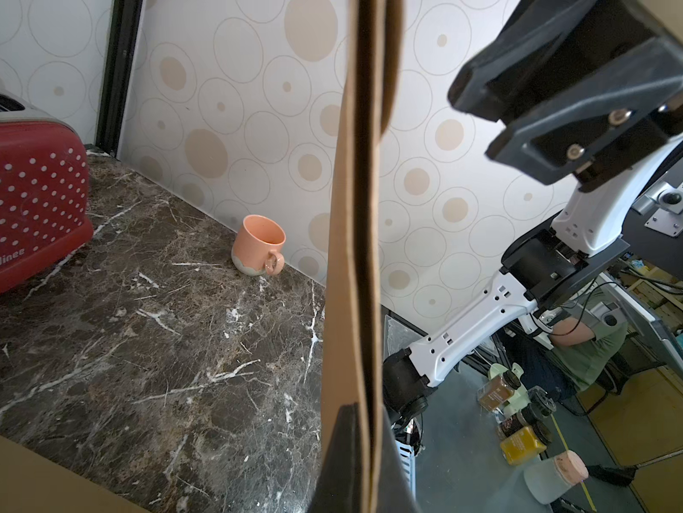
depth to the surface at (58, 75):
56 centimeters
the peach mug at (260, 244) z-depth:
57 centimeters
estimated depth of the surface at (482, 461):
58 centimeters
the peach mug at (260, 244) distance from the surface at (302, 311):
16 centimeters
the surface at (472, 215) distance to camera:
66 centimeters
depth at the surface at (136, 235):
55 centimeters
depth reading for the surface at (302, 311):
63 centimeters
